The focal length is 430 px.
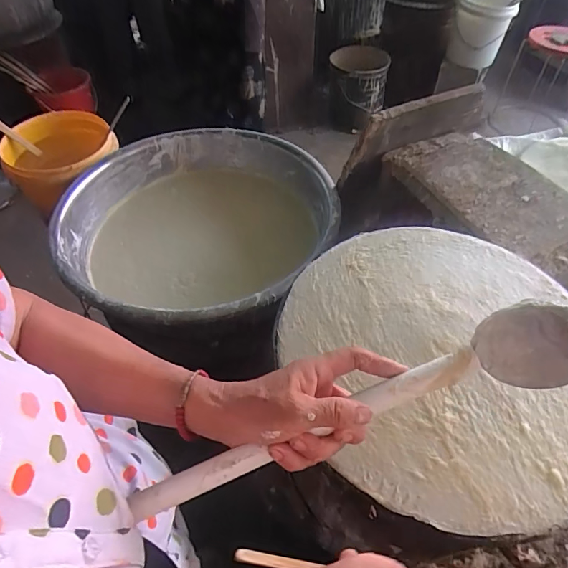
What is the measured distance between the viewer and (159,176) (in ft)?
3.58

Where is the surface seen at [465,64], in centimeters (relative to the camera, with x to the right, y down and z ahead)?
(86.0, -104.0, 204.3)

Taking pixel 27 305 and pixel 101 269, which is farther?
pixel 101 269

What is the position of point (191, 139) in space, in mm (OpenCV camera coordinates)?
(-230, -358, 1070)

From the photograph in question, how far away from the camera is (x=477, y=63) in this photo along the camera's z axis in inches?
78.50

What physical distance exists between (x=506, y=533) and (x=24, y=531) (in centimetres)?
38.9

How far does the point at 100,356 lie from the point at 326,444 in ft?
0.61

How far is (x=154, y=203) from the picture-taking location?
1066mm

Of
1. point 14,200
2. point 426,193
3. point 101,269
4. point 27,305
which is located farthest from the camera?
point 14,200

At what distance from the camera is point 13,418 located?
0.777 feet

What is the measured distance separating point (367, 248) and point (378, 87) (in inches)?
83.73

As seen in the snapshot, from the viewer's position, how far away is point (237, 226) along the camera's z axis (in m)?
1.08

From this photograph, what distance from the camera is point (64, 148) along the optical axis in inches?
44.83

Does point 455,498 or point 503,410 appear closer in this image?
point 455,498

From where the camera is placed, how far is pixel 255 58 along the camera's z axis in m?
1.74

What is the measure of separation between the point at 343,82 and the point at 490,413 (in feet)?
6.71

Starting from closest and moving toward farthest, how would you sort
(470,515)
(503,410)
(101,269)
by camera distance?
(470,515) → (503,410) → (101,269)

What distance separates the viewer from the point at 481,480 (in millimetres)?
416

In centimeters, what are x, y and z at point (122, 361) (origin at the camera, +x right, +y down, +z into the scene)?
(-12.7, 6.0, 33.8)

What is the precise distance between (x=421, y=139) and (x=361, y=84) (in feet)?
4.79

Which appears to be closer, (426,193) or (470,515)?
(470,515)

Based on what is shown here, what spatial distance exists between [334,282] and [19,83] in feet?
5.67

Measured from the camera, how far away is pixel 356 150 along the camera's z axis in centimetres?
84.7
